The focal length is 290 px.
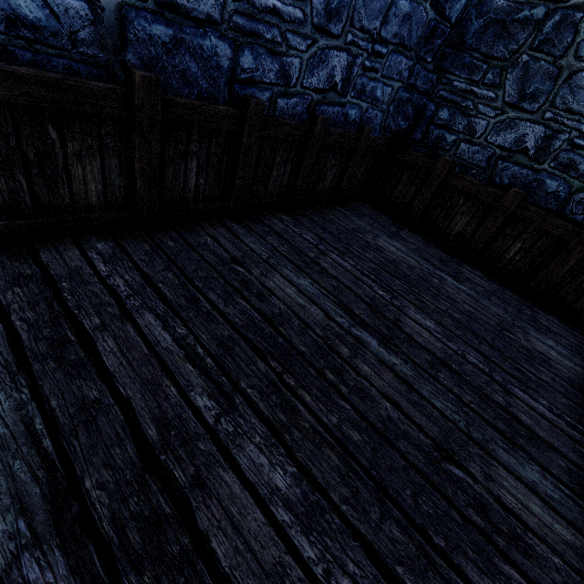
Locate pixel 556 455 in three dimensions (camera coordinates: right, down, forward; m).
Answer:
(1.77, 1.10, 1.95)

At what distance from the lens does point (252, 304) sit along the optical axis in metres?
2.20

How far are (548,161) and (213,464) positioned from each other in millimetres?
5038

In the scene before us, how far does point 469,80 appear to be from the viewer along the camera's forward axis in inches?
159

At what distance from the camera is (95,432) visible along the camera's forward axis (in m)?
1.26

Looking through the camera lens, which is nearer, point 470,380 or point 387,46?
point 470,380

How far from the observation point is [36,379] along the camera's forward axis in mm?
1349

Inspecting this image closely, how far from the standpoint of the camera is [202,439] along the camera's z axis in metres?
1.36

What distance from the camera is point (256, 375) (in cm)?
172

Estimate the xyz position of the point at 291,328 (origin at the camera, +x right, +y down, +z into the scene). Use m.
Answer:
(0.00, 0.27, 2.11)

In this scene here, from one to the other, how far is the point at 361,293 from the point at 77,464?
2310 mm

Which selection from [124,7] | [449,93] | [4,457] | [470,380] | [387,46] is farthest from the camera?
[449,93]

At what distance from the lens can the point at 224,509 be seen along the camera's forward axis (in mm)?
1188

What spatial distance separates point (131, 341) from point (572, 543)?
2.58 m

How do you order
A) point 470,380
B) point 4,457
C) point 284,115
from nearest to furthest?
point 4,457 → point 470,380 → point 284,115

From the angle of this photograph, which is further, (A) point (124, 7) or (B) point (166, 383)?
(A) point (124, 7)

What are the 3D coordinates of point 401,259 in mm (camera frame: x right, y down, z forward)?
(1386, -408, 3680)

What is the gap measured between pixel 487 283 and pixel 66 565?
15.1ft

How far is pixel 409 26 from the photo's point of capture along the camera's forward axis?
3.37m

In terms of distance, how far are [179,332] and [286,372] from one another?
2.29ft

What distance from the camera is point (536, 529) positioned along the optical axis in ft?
5.00

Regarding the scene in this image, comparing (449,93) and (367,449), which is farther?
(449,93)

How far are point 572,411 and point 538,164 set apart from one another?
10.4ft
